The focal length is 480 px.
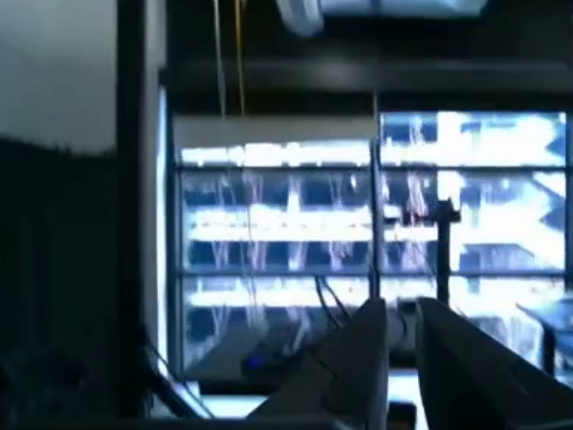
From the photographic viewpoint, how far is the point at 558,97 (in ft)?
10.21

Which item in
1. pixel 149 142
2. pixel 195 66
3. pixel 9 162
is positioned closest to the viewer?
pixel 149 142

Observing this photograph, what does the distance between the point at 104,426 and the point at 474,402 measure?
4.9 centimetres

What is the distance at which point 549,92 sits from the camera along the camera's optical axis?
310.1 cm

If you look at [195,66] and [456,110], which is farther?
[195,66]

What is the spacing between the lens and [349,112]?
3422 millimetres

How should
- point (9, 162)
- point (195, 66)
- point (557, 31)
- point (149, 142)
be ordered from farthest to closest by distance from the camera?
point (195, 66), point (557, 31), point (9, 162), point (149, 142)

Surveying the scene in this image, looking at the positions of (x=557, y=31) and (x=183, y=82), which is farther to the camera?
(x=183, y=82)

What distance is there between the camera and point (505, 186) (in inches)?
128.38

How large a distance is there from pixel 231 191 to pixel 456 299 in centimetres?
182.9

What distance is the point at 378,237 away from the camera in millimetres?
3378

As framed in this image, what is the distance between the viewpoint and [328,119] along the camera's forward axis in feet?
11.35

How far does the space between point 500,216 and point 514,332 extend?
2.761 ft

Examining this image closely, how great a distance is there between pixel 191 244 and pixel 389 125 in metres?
1.70

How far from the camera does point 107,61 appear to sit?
3.39 metres

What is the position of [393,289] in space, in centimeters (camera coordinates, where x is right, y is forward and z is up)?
(76.9, 336.0, -53.1)

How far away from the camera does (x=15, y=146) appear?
2844 millimetres

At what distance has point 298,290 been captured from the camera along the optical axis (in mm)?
3518

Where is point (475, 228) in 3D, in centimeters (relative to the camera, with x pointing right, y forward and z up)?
(136.2, 332.0, -9.4)

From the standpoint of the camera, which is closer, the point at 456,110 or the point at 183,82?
the point at 456,110

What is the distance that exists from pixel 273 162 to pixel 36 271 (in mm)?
1617

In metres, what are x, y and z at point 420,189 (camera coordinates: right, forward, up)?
(0.959, 3.356, 0.181)

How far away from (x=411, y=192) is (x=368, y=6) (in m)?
1.27
